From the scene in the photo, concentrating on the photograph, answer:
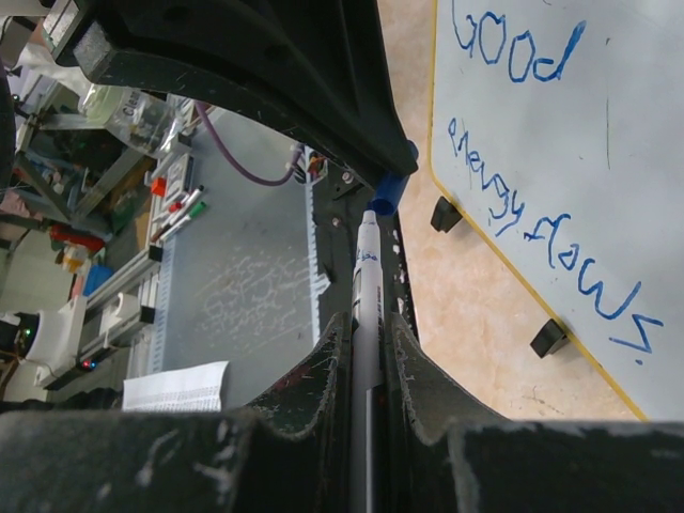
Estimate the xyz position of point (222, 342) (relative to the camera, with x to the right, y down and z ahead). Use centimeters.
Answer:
(-15.7, 11.5, 63.4)

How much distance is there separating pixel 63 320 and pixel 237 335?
562mm

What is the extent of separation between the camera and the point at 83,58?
141 millimetres

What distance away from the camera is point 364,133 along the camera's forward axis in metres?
0.178

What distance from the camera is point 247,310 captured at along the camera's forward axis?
616mm

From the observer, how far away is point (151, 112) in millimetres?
997

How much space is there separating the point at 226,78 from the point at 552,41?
0.563 ft

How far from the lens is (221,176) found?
0.801 meters

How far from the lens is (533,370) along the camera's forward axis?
1.084 ft

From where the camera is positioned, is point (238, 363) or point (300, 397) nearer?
point (300, 397)

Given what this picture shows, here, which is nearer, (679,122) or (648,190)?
(679,122)

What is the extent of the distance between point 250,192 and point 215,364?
255 mm

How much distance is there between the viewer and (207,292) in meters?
0.709

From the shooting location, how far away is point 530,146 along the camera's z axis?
0.272m

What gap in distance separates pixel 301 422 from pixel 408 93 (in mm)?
518

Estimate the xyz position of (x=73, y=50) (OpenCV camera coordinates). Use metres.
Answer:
(-0.079, -0.061, 0.144)

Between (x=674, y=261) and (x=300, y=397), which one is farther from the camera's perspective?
(x=674, y=261)

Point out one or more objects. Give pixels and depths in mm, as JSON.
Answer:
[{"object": "lettering", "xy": [541, 230], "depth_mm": 288}, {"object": "board", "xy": [680, 160], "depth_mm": 179}, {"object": "white marker", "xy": [367, 267], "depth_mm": 157}]
